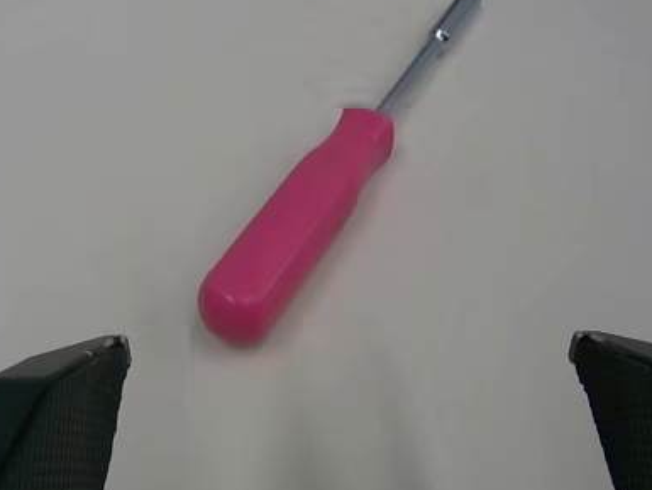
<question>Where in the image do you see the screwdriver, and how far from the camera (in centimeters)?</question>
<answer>(x=320, y=212), 18.5 cm</answer>
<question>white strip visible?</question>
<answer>no</answer>
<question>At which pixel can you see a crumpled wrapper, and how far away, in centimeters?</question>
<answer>No crumpled wrapper in view, so I can't say.</answer>
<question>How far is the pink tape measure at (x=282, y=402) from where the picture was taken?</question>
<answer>No pink tape measure in view, so I can't say.</answer>
